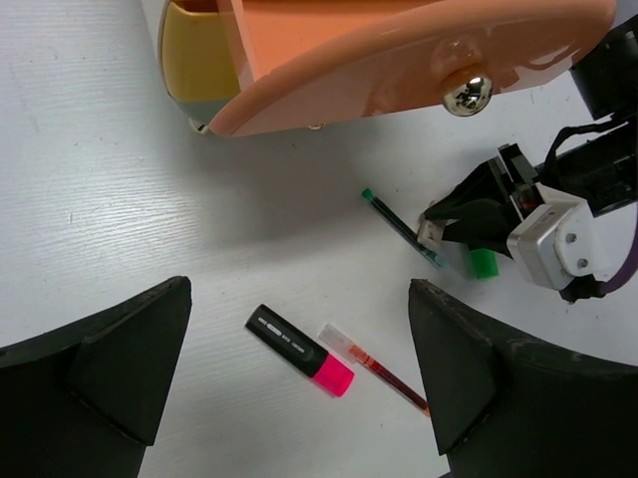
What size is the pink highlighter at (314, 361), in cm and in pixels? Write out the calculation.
Actual size ≈ 10.4 cm
Edges: (253, 314), (348, 387)
Size in the image = √((348 - 253)² + (387 - 314)²) = 120 px
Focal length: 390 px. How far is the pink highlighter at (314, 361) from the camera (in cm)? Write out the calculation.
Depth = focal length · actual size / size in the image = 390 · 10.4 / 120 = 33.8 cm
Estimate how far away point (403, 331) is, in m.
0.38
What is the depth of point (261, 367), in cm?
33.2
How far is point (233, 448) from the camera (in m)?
0.32
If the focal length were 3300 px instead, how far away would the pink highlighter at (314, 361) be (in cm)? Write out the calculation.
Depth = focal length · actual size / size in the image = 3300 · 10.4 / 120 = 286.0 cm
